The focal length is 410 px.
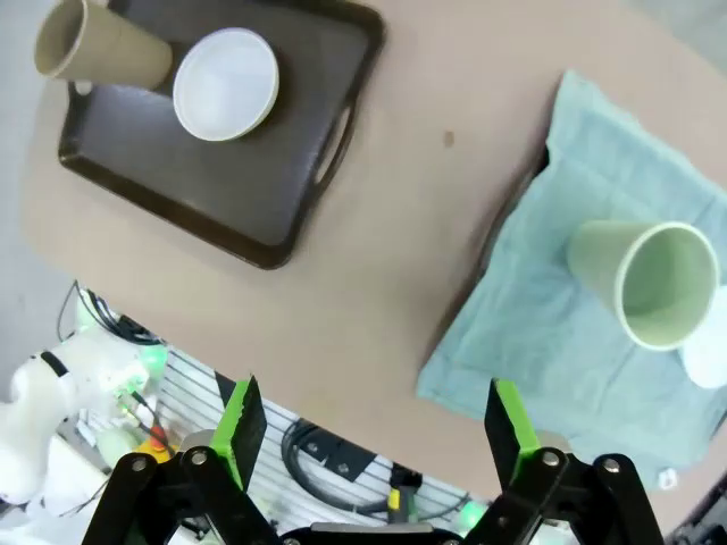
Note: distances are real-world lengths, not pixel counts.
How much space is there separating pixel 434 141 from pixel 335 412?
0.32m

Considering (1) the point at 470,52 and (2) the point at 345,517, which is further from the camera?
(2) the point at 345,517

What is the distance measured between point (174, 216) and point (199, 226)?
1.38 inches

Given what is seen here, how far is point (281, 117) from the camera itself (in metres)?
0.40

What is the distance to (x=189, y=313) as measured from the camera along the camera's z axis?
480mm

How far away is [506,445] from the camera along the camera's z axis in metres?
0.11

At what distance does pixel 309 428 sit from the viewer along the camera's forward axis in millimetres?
634

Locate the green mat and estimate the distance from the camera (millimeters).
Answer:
(535, 329), 401 millimeters

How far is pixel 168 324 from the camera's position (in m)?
0.49

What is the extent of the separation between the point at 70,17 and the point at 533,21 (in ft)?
1.57

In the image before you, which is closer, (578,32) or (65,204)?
(578,32)

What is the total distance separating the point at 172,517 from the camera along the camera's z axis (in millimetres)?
89

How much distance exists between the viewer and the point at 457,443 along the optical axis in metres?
0.46

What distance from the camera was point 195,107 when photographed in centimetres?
37.4

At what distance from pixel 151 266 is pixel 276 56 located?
0.30 meters

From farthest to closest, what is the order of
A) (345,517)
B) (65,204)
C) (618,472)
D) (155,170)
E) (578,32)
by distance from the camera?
(345,517)
(65,204)
(155,170)
(578,32)
(618,472)

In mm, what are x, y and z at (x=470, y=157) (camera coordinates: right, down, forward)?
(100, -121, 384)

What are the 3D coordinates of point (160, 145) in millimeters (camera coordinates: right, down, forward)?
(-249, -162, 434)

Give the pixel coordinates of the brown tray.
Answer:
(283,193)
